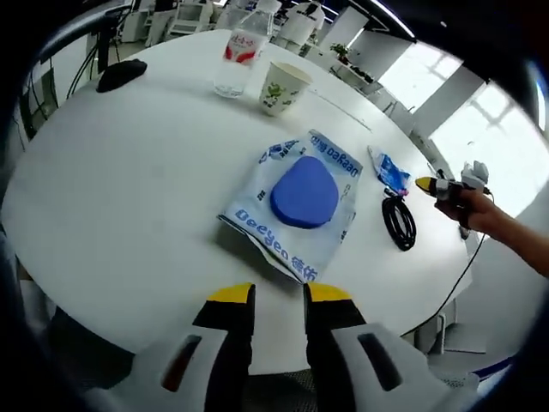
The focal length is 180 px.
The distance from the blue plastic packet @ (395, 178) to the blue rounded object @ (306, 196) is 32 centimeters.
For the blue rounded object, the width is 7 centimeters.
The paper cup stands 8 centimeters high.
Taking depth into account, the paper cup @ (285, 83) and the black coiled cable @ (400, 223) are 33 centimeters apart.
